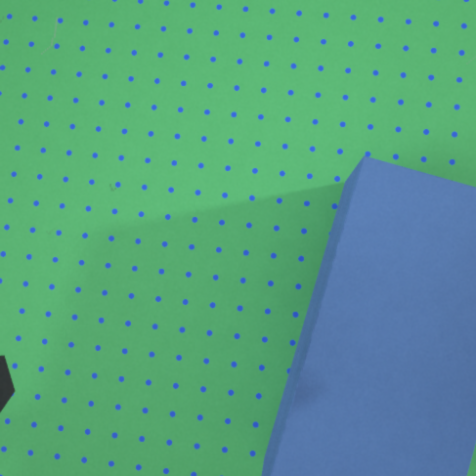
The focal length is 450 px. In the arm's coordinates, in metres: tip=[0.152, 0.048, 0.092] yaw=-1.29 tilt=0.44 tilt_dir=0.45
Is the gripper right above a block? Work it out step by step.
Block: pixel (399, 339)
Going straight down, the gripper lands at: (279, 310)
Gap right in the image ≈ 0.036 m
Gap up in the image ≈ -0.003 m
Image right, in the arm's axes = (cos(yaw), sin(yaw)) = (cos(-1.29), sin(-1.29)) = (0.277, -0.961)
Image up, in the arm's axes = (-sin(yaw), cos(yaw)) = (0.961, 0.277)
Move = gap right × image right + gap up × image up = 0.036 × (0.277, -0.961) + (-0.003) × (0.961, 0.277) = (0.007, -0.035) m
Target = tip + move = (0.152, 0.048) + (0.007, -0.035) = (0.159, 0.013) m
Length of the move = √(0.007² + (-0.035)²) = 0.036 m
Lined up (within 0.02 m)? 0.036 ≥ 0.02, so no
